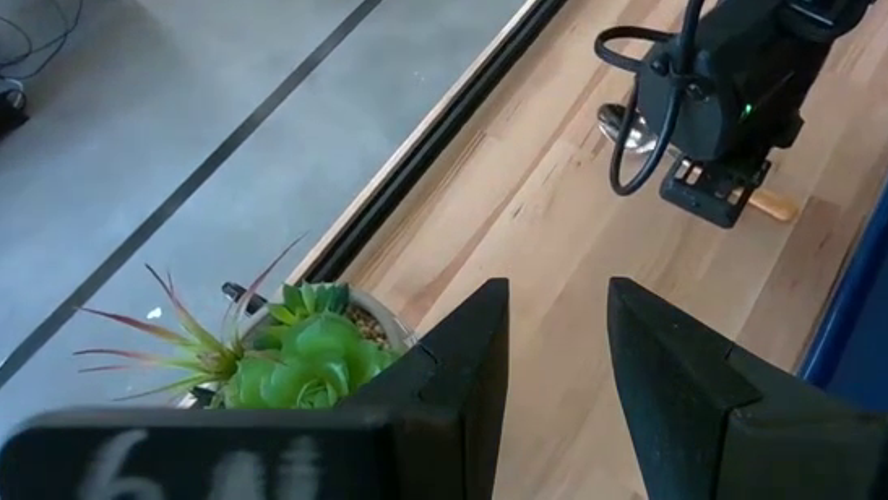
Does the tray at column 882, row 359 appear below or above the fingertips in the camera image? below
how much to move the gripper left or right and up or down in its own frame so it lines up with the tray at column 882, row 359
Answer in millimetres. 251 millimetres to the right and 171 millimetres down
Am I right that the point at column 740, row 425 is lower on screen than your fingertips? yes
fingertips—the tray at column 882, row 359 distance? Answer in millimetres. 375 millimetres
